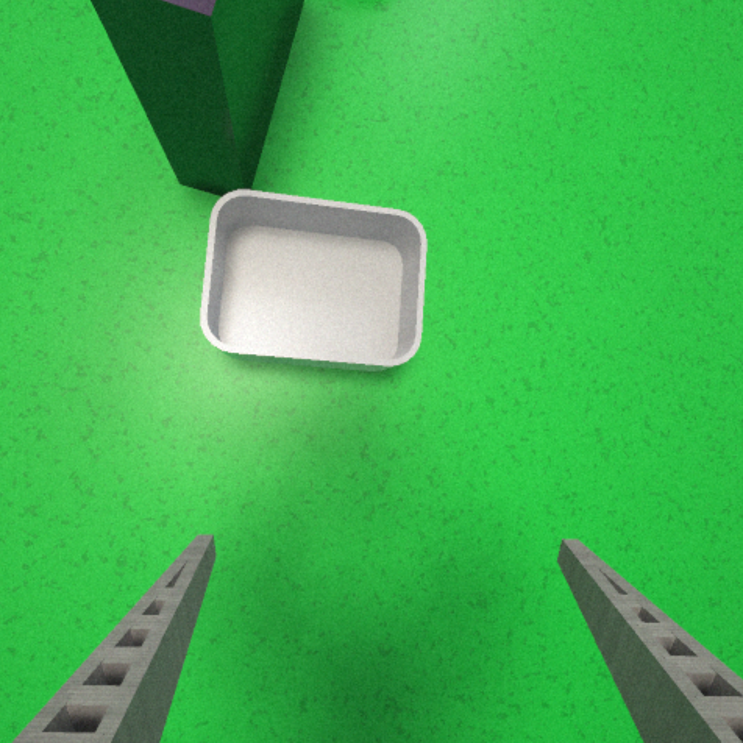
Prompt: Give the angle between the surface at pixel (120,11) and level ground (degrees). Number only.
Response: 90

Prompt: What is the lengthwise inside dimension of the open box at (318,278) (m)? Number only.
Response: 0.084

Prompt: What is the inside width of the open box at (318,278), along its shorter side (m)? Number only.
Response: 0.061

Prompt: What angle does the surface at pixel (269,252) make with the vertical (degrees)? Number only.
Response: 90

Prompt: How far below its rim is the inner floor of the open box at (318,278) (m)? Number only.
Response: 0.029

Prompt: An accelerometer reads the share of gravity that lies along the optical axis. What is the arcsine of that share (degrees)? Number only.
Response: 78

